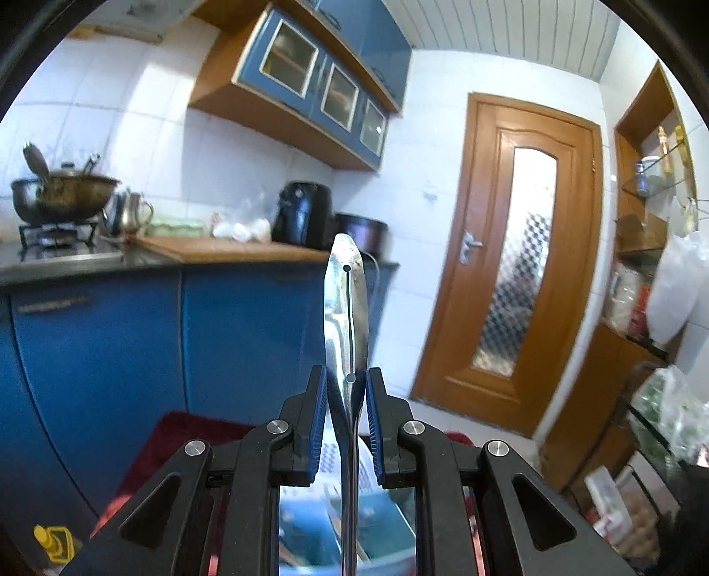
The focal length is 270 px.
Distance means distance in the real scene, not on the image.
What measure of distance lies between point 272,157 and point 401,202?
772 mm

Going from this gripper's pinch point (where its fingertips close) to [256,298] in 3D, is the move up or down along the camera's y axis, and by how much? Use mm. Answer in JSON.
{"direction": "up", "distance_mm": 46}

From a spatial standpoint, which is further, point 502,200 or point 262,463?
point 502,200

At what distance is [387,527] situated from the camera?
0.594 ft

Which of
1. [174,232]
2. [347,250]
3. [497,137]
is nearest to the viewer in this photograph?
[347,250]

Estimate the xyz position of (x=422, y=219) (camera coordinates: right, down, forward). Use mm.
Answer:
(418, -472, 1470)

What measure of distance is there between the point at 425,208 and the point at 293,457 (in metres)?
1.565

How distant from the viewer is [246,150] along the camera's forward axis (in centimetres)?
103.8

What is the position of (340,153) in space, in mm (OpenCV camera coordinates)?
(-42, -788, 1297)

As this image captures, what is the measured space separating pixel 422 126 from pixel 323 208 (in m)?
0.909

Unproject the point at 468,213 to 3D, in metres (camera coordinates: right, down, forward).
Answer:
(0.649, -0.486, 1.338)

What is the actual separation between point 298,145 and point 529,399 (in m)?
1.896

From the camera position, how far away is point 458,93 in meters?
1.222

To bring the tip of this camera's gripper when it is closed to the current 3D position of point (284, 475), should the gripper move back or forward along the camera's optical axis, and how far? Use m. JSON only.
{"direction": "back", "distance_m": 0.064}

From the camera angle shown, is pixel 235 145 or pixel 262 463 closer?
pixel 262 463

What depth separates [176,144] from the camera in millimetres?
742

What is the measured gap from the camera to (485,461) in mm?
62

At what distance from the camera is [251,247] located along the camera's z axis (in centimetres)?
72.8

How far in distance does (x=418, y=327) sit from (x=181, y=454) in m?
1.570

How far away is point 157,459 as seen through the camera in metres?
0.268

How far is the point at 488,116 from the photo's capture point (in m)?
1.167

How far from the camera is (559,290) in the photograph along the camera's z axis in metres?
1.152

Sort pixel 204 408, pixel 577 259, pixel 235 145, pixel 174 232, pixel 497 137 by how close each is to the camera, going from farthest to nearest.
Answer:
pixel 497 137 > pixel 577 259 > pixel 235 145 > pixel 174 232 > pixel 204 408

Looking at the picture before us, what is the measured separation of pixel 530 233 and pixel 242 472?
1.571 meters

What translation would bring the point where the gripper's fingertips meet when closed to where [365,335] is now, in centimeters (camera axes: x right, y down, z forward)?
(0.8, -1.9, 0.0)

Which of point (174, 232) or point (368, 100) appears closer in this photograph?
point (174, 232)

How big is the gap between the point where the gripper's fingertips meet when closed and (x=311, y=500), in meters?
0.122
